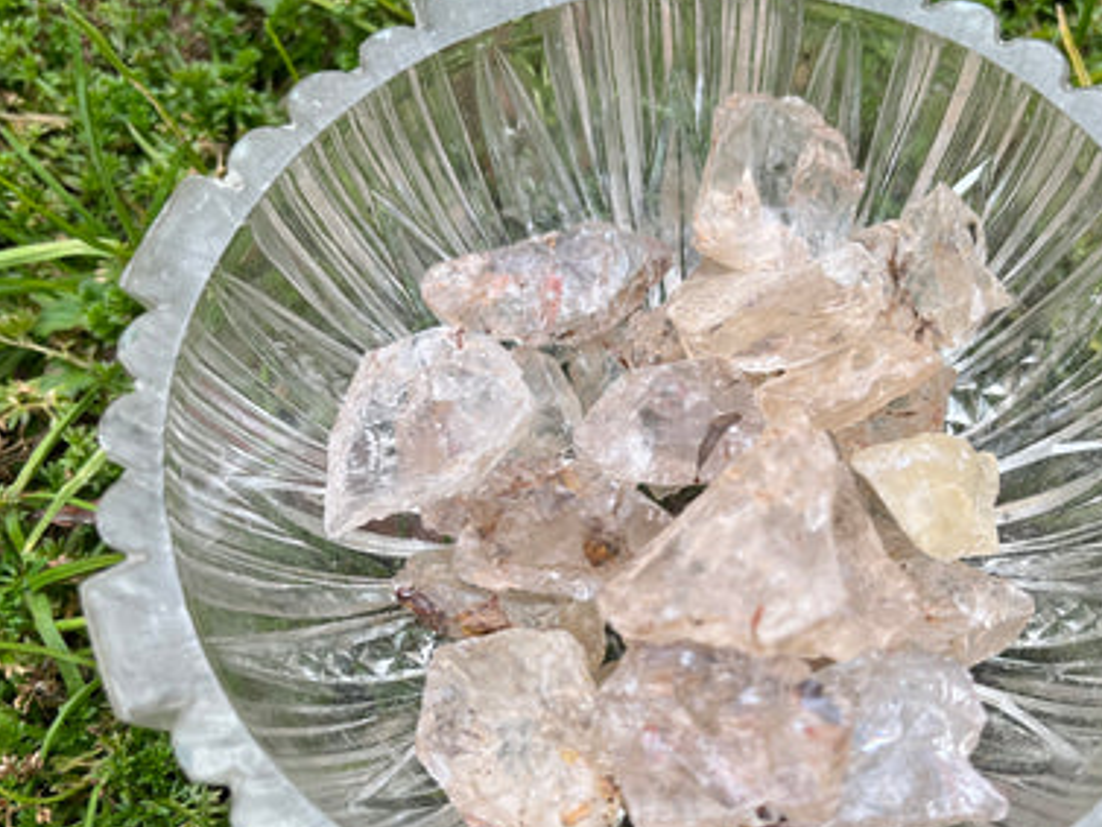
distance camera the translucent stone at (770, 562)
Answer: About 33.3 cm
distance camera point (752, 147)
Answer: About 38.9 cm
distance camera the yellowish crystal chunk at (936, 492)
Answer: About 35.8 cm
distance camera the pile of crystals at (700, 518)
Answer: About 34.3 cm
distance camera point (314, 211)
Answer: About 38.5 cm
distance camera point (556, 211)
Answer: About 41.8 cm
